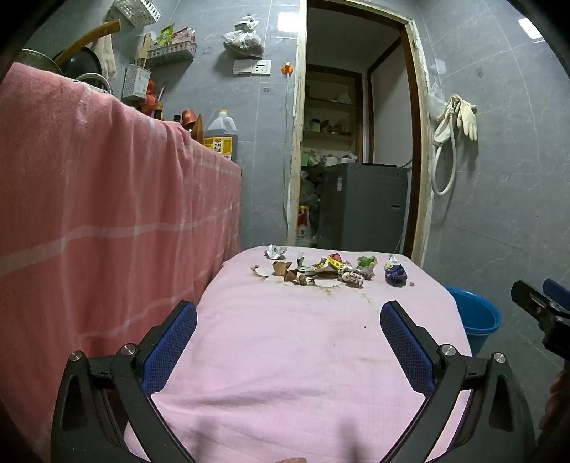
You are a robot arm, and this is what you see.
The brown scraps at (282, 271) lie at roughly 0.401 metres from the camera.
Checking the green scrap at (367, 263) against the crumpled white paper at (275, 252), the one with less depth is the green scrap.
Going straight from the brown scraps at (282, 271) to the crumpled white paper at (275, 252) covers 0.118 metres.
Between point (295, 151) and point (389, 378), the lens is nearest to point (389, 378).
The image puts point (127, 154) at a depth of 0.140 metres.
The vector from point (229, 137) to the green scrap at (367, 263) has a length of 0.679 metres.
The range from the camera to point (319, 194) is 1.830 metres.
